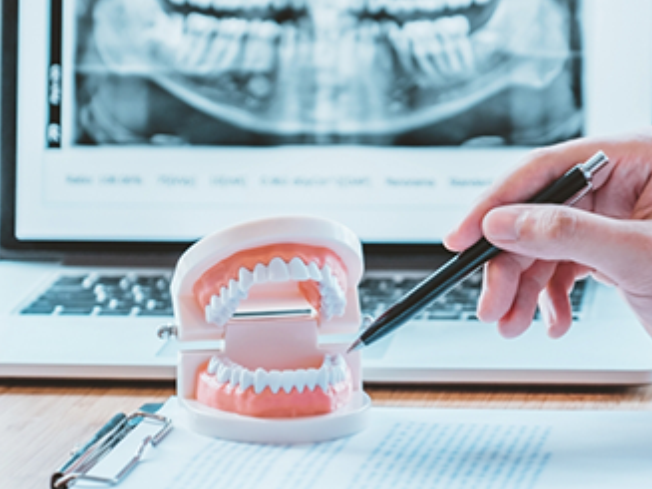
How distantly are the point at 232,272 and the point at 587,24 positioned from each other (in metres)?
0.64

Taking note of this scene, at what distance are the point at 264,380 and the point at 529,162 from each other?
0.80ft

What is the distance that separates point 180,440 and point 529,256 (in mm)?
275

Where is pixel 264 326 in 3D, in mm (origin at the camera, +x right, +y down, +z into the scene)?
(-43, 57, 859)

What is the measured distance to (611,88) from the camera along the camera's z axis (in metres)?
1.31

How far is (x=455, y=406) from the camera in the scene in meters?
0.92

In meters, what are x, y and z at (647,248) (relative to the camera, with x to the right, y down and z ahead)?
(0.21, 0.00, 0.81)

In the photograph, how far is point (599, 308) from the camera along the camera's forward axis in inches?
45.2

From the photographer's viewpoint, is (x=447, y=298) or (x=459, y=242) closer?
(x=459, y=242)

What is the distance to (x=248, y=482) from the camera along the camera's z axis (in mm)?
731

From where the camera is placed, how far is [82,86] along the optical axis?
1.36m

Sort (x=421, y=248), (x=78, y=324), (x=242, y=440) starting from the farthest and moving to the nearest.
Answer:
(x=421, y=248), (x=78, y=324), (x=242, y=440)

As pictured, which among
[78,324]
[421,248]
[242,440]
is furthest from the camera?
[421,248]

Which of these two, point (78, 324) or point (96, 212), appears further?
point (96, 212)

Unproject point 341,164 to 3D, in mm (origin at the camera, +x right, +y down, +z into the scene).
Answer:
(17, -87, 1358)

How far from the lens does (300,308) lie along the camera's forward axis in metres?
0.86

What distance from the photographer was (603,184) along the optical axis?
91 centimetres

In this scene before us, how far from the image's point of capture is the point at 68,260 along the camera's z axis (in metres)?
1.38

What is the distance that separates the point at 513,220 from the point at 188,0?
0.69m

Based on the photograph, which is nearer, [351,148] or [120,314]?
[120,314]

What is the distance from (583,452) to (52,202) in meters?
0.77

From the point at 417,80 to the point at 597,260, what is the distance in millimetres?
570

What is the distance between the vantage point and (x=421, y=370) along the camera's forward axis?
0.97 metres
